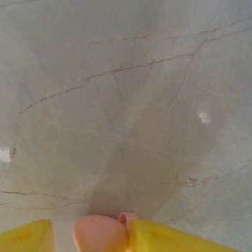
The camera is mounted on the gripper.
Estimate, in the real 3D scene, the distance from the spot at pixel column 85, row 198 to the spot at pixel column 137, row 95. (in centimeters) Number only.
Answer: 3.8
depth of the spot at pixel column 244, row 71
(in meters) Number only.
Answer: 0.083
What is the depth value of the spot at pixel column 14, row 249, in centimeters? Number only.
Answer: 6.9
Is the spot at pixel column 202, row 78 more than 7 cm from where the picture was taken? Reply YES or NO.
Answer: YES
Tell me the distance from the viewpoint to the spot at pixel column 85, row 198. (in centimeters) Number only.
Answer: 9.6
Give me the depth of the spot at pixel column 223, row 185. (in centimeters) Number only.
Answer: 9.7
